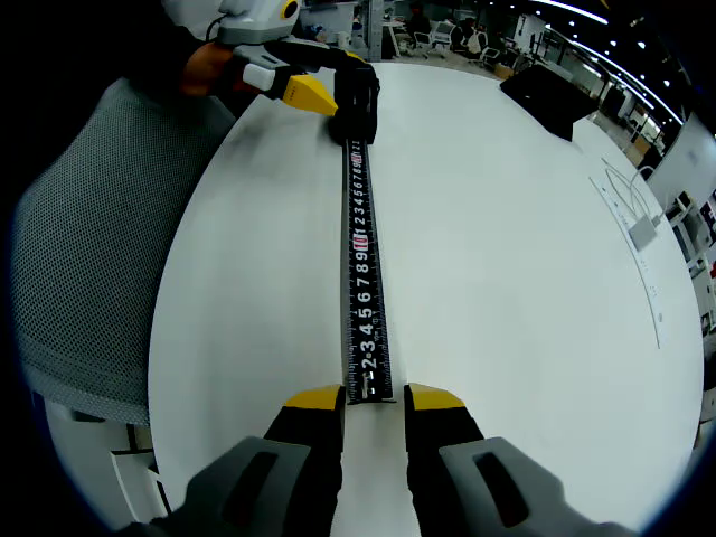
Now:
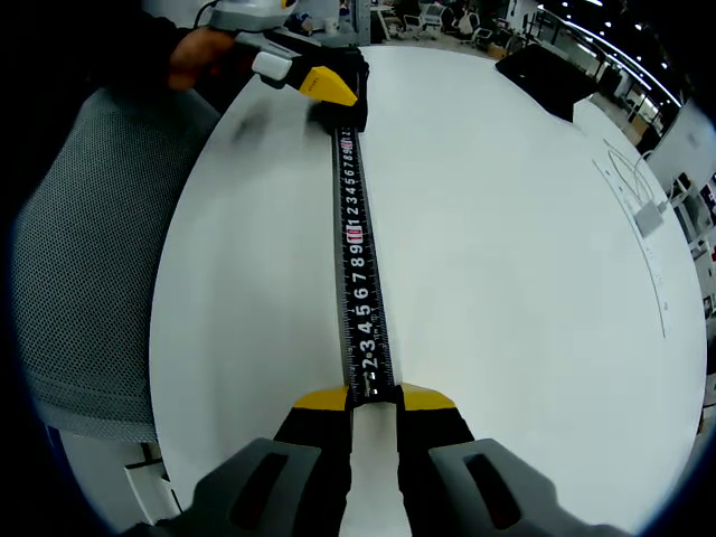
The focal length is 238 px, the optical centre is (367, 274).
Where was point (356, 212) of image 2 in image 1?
[363, 222]
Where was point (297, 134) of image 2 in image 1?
[308, 146]
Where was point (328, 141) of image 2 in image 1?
[339, 154]
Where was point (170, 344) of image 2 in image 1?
[171, 340]
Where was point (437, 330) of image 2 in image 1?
[438, 337]
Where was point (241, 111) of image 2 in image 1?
[252, 122]
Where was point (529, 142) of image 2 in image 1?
[531, 161]
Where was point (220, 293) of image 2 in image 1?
[225, 293]
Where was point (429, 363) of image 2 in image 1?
[428, 369]
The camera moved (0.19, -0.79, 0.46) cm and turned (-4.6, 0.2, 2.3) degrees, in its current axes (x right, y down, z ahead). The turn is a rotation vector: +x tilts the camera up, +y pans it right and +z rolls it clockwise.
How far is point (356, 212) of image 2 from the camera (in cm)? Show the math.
Same point in image 1: (363, 222)
Lens distortion: small
Corrected for the turn = (363, 222) rotated by (4.6, -0.2, -2.3) degrees = (360, 202)
Parallax in y = 202 − 212 = -10 px
Pixels from centre = 202 − 274 = -72 px
Depth = (focal length × move down − pixels from centre × move ahead) ÷ parallax = (238 × (-0.79) − (-72) × 0.46) ÷ (-10) = (-188.02 − (-33.12)) ÷ (-10) = -154.9 ÷ (-10) = 15.5 cm
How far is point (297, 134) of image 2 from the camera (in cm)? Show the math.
Same point in image 1: (308, 146)
Lens distortion: too large to triangulate
Depth by eye ≈ 21.6 cm
